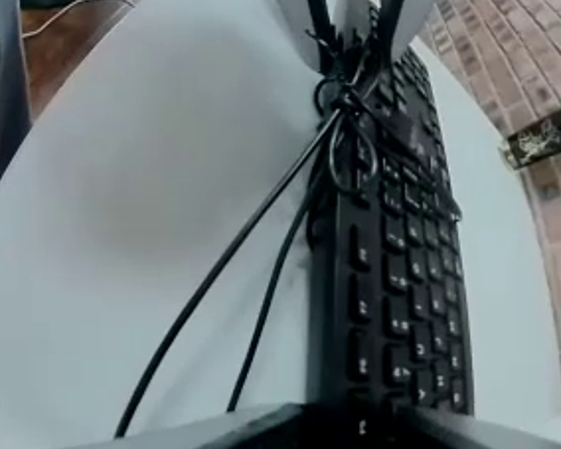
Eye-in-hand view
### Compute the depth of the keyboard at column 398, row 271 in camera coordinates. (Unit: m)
About 0.127 meters from the camera.

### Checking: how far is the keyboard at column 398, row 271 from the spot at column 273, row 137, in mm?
roughly 90 millimeters

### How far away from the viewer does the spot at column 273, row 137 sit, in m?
Approximately 0.150 meters.

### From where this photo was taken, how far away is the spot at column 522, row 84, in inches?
The depth is 21.0 inches.

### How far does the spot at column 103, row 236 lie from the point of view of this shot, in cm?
Depth: 9.6 centimeters.

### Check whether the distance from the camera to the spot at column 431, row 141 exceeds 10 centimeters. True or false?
true

